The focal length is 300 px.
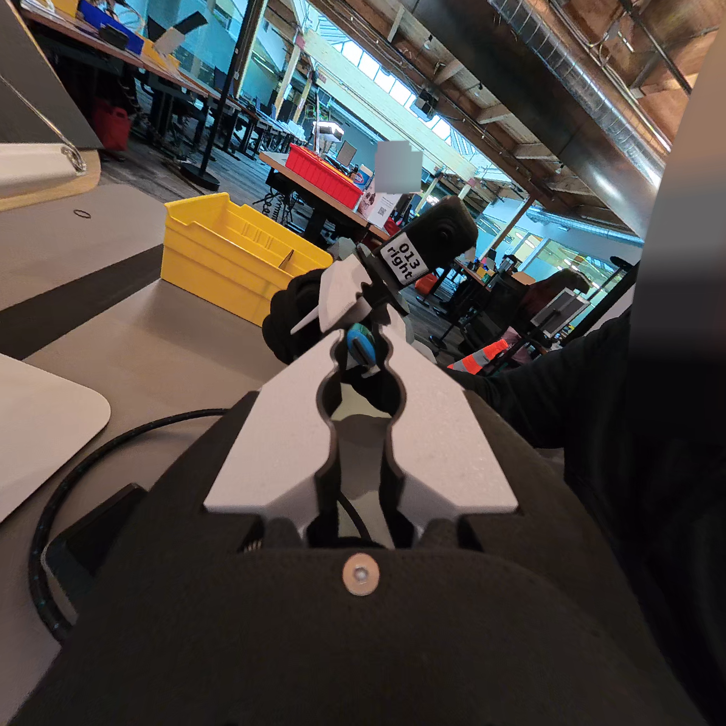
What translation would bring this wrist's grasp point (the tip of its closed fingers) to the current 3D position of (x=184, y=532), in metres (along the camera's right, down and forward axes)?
(-0.034, 0.048, -0.093)

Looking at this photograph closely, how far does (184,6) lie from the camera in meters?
4.51

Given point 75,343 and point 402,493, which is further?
point 75,343

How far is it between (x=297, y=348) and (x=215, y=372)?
0.517ft

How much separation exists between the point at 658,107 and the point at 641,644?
5.40m

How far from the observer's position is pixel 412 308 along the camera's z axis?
4.12 metres

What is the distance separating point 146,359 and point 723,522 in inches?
21.13

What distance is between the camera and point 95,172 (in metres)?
0.21

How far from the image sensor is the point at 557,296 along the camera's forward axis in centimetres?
210.8

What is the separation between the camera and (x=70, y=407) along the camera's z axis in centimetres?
23.6

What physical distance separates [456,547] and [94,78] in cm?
351.8

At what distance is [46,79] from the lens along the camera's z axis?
7.24 inches

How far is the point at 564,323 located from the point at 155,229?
2286mm

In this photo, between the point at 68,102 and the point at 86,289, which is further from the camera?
the point at 86,289

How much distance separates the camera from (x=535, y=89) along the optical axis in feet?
11.05

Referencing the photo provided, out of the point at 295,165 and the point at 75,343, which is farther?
the point at 295,165

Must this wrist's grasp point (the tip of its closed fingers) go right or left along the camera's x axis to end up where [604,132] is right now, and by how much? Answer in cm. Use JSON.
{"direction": "right", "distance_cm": 281.3}

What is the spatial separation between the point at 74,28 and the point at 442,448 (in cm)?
273.3

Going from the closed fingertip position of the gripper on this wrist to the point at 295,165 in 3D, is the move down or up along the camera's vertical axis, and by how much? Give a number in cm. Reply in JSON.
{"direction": "up", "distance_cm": 99.2}

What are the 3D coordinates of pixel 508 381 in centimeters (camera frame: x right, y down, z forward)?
(22.1, 2.8, 46.2)

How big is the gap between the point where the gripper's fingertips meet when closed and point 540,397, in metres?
0.38

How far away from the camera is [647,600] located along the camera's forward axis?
274mm

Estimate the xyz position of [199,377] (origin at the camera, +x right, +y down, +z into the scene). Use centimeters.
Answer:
(-17.8, 1.6, 33.1)

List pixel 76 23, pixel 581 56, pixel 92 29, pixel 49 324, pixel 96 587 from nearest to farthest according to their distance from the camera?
pixel 96 587 → pixel 49 324 → pixel 76 23 → pixel 92 29 → pixel 581 56

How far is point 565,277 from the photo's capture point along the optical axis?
234.2 centimetres

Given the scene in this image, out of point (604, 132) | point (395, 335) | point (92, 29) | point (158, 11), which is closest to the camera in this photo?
point (395, 335)

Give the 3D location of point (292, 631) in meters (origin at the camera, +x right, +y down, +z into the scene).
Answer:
(-0.010, 0.038, 0.043)
